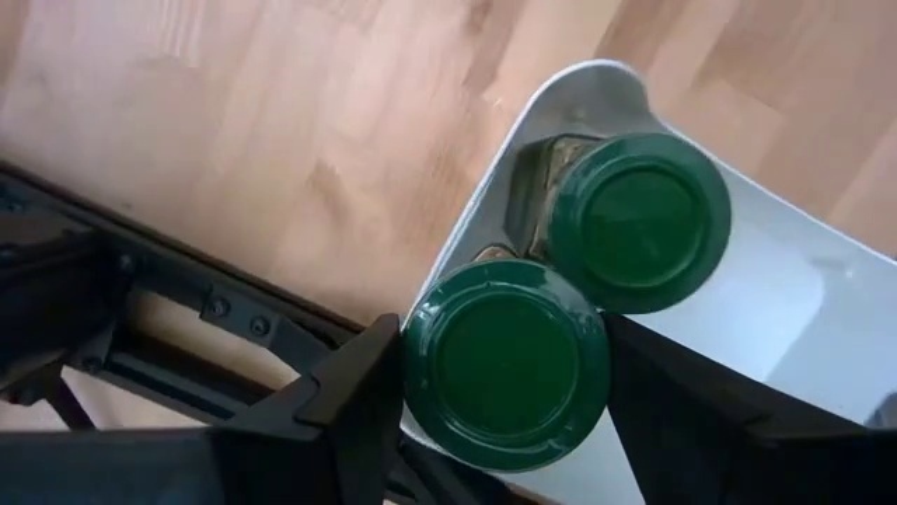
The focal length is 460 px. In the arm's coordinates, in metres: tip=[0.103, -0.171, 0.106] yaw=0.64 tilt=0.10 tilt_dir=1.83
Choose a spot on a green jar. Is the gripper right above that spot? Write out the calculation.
Green jar: at (508, 362)
Spot straight below the gripper: (494, 336)
Offset right in the picture ≈ 0.000 m
Offset up in the picture ≈ 0.004 m
Picture right, in the arm's axes = (cos(yaw), sin(yaw)) = (cos(0.64), sin(0.64)) = (0.802, 0.597)
Picture up, in the arm's axes = (-sin(yaw), cos(yaw)) = (-0.597, 0.802)
Move = offset right · picture right + offset up · picture up = 0.000 · (0.802, 0.597) + 0.004 · (-0.597, 0.802) = (-0.002, 0.003) m
New position = tip + move = (0.103, -0.171) + (-0.002, 0.003) = (0.101, -0.168) m
Length of the move = √((-0.002)² + 0.003²) = 0.004 m
Lined up (within 0.02 m)? 0.004 < 0.02, so yes
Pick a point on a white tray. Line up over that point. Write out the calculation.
White tray: at (786, 303)
Spot straight below the gripper: (494, 336)
Offset right in the picture ≈ 0.165 m
Offset up in the picture ≈ -0.036 m (as if seen from straight overhead; perspective puts the point's pixel above the landing spot)
Picture right, in the arm's axes = (cos(yaw), sin(yaw)) = (cos(0.64), sin(0.64)) = (0.802, 0.597)
Picture up, in the arm's axes = (-sin(yaw), cos(yaw)) = (-0.597, 0.802)
Move = offset right · picture right + offset up · picture up = 0.165 · (0.802, 0.597) + (-0.036) · (-0.597, 0.802) = (0.154, 0.070) m
New position = tip + move = (0.103, -0.171) + (0.154, 0.070) = (0.257, -0.101) m
Length of the move = √(0.154² + 0.070²) = 0.169 m
Lined up already (within 0.02 m)? 0.169 ≥ 0.02, so no
